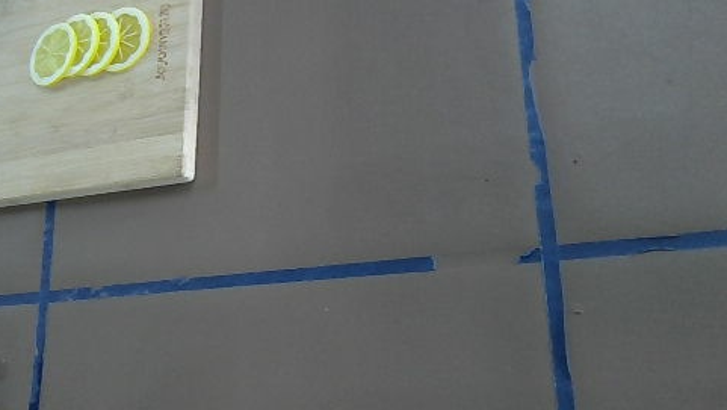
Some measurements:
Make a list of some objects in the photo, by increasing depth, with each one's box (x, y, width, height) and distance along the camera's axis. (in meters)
lemon slice: [107, 8, 44, 65], 0.589 m
lemon slice: [82, 12, 39, 64], 0.595 m
lemon slice: [67, 14, 34, 63], 0.600 m
lemon slice: [30, 23, 49, 63], 0.615 m

